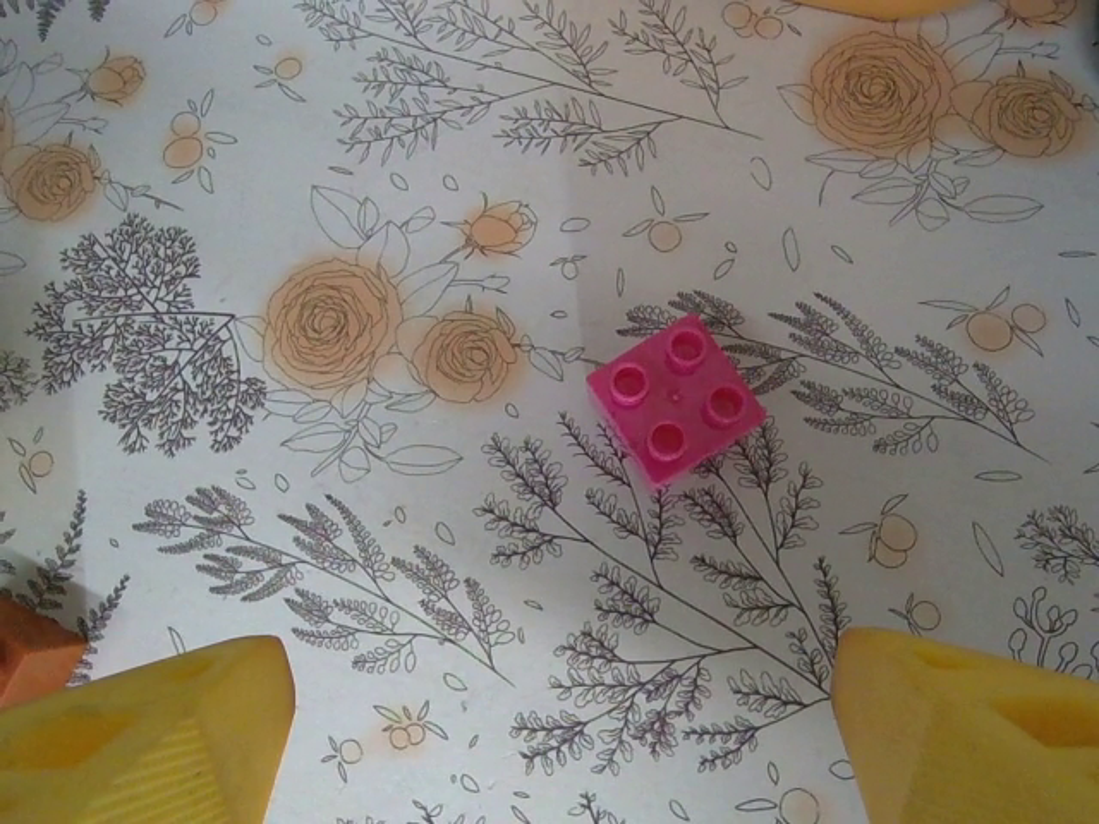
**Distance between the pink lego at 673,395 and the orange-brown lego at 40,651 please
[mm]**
Around 165 mm.

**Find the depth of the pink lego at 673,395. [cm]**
It's 15.9 cm away.

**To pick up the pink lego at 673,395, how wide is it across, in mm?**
32 mm, roughly.

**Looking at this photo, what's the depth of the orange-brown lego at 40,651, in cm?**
About 16.1 cm.

